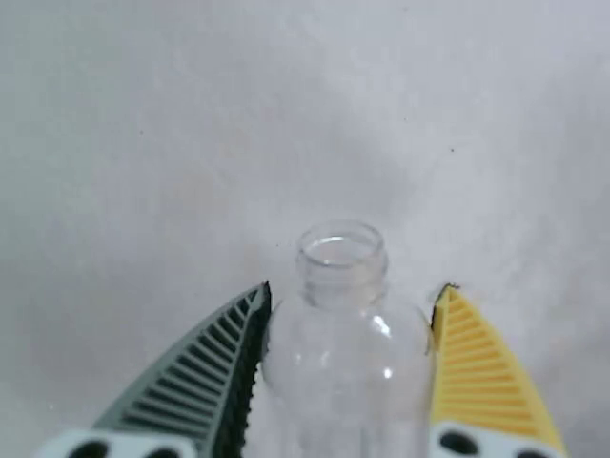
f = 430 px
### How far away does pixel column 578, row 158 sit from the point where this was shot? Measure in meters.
about 0.146 m

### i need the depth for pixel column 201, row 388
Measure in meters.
about 0.090 m

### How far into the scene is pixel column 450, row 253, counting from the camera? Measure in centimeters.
about 15.1 cm

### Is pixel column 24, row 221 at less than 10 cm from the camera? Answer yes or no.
no

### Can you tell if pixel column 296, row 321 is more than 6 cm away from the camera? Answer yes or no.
yes

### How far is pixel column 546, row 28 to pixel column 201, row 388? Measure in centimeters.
about 15.0 cm

